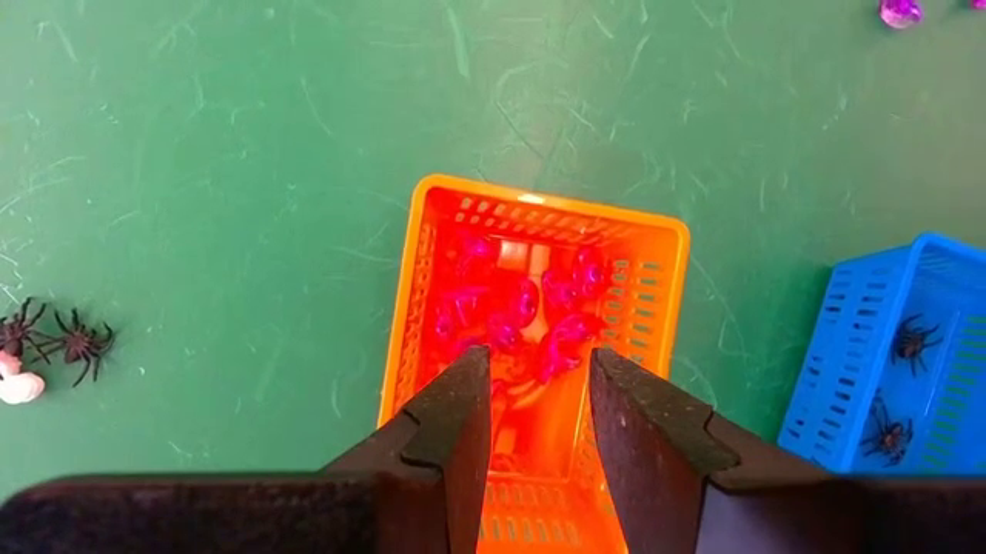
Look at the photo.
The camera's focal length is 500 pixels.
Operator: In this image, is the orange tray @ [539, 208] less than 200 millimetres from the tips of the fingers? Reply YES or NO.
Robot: YES
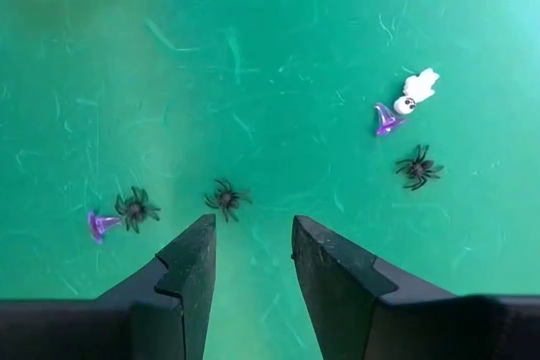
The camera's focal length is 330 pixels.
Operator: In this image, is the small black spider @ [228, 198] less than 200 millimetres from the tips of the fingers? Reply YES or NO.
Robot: YES
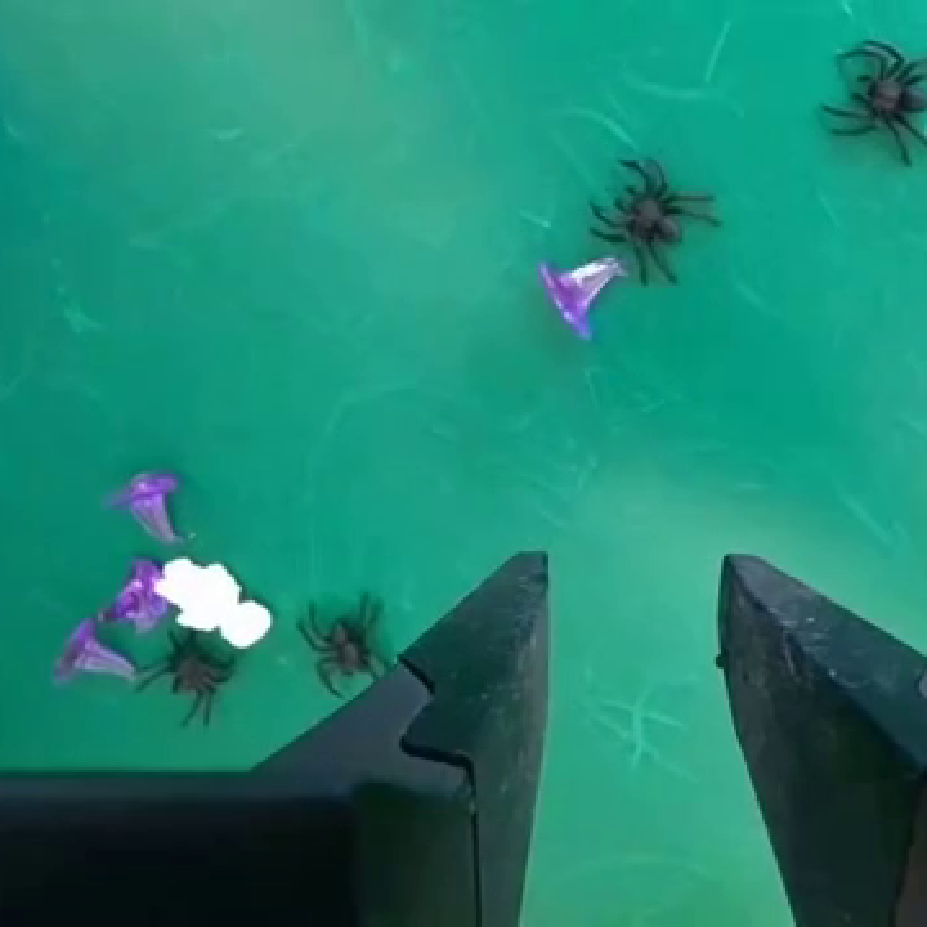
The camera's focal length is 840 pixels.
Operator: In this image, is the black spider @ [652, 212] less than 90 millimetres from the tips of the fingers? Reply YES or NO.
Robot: NO
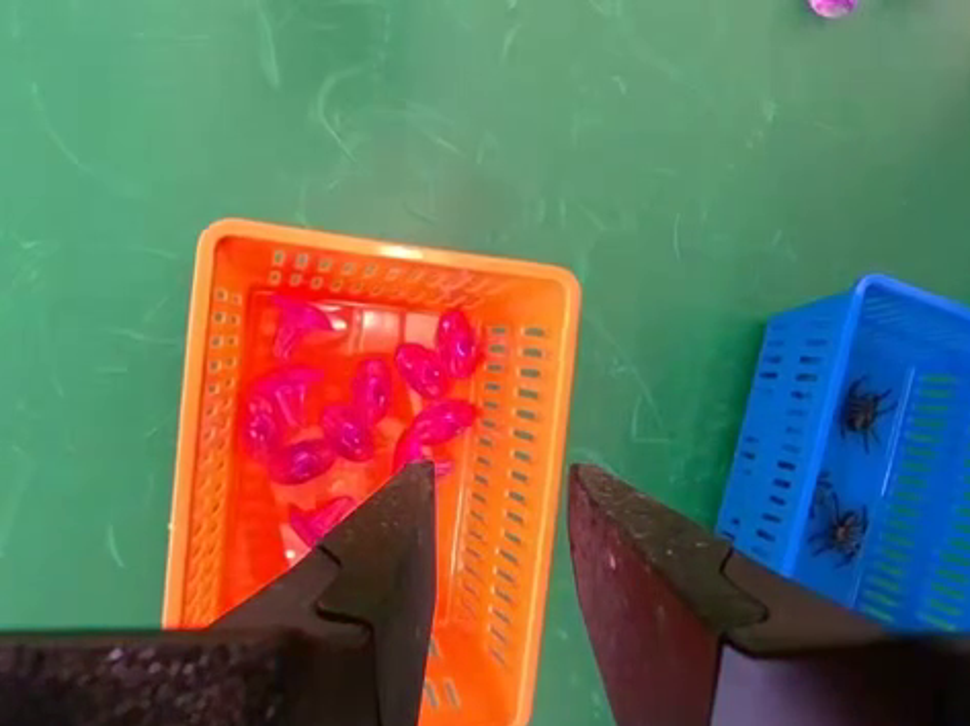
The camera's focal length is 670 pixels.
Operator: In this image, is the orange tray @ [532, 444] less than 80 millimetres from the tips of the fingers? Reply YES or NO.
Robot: NO
